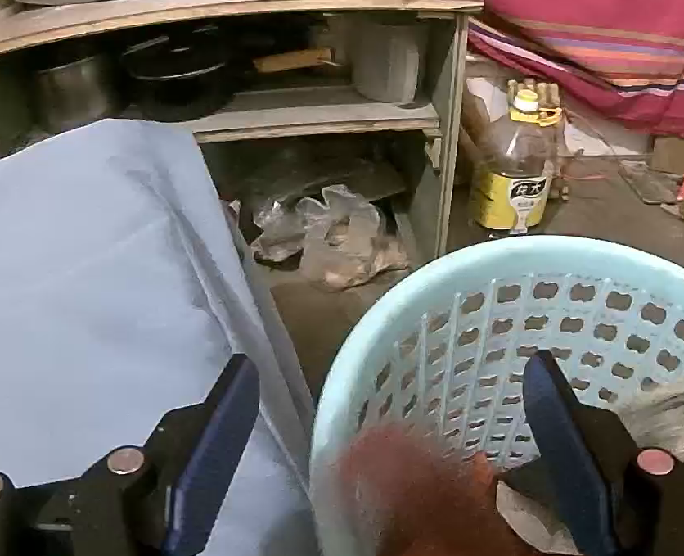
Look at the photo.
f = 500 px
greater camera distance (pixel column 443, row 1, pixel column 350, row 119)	pixel column 350, row 119
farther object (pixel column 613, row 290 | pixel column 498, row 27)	pixel column 498, row 27
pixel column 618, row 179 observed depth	125.9 cm
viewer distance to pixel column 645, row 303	24.8 cm
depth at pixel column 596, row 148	126.8 cm
